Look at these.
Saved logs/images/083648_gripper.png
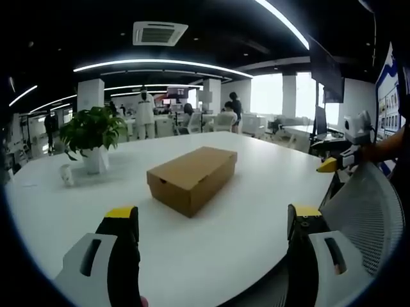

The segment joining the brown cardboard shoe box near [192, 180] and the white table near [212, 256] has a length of 0.19 m.
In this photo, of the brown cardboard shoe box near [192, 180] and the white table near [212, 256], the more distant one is the brown cardboard shoe box.
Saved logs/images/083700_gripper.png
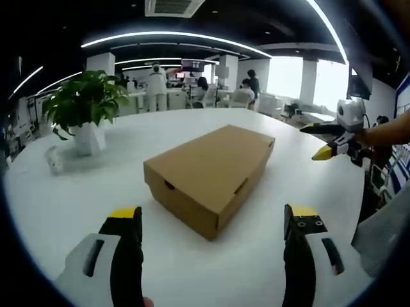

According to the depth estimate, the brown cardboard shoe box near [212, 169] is 0.21 m from the camera.
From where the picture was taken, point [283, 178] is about 0.33 m away.
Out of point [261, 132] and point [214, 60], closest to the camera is point [261, 132].
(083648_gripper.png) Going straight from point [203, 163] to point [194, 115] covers 3.02 m.
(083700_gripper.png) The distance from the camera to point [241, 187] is 0.18 m.
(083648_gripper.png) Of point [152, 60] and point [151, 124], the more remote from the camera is point [152, 60].
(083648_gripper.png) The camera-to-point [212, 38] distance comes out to 2.72 m.
